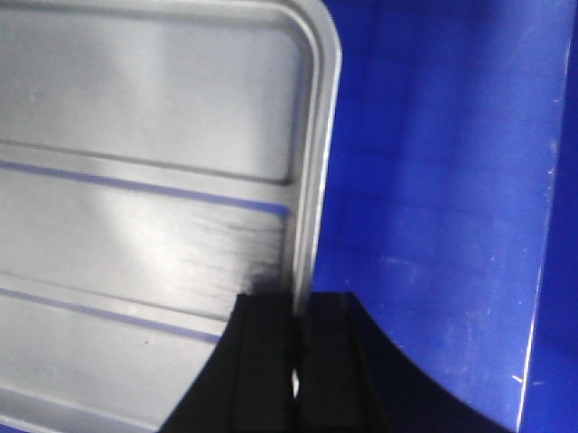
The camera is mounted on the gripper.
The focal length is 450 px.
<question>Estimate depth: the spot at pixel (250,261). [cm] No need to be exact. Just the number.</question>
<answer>14</answer>
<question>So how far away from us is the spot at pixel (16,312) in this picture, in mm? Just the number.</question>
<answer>156</answer>
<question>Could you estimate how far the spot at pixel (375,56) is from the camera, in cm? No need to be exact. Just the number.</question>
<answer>27</answer>
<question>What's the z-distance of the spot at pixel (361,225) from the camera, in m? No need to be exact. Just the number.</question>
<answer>0.27</answer>
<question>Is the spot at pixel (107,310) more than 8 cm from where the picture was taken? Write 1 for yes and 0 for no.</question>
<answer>1</answer>
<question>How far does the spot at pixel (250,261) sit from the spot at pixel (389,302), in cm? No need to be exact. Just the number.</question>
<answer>15</answer>
